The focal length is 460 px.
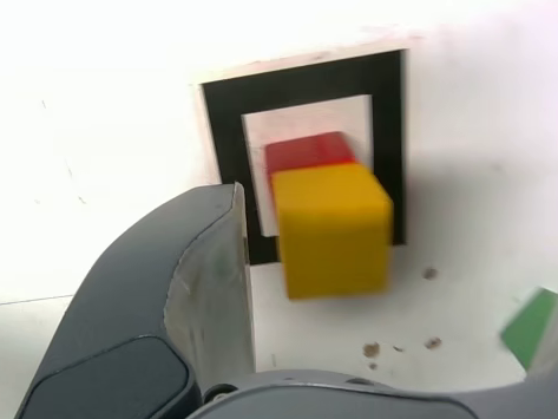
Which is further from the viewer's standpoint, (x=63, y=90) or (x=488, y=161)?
(x=488, y=161)

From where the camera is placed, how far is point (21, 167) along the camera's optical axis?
0.233m

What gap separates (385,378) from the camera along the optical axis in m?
0.315

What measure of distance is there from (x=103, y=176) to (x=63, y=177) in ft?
0.072

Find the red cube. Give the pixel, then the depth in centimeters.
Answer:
(307,152), 22.1 centimeters

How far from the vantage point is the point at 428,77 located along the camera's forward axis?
230 mm

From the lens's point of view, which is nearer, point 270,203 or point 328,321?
point 270,203

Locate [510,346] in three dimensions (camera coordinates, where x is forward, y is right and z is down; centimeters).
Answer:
(29.8, 14.5, 8.7)

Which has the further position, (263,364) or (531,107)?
(263,364)

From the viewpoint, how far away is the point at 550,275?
0.939 ft

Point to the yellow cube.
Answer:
[333, 228]

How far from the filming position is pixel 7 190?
238 mm

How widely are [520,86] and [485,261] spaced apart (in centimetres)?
10.0

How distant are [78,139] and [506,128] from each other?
21.8cm

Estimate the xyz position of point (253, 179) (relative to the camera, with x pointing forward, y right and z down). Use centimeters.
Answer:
(24.7, -1.4, -1.5)

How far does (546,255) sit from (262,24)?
20.8 cm

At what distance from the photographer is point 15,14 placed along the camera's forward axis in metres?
0.203

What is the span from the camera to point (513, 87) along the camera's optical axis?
0.236m

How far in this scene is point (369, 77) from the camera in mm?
228
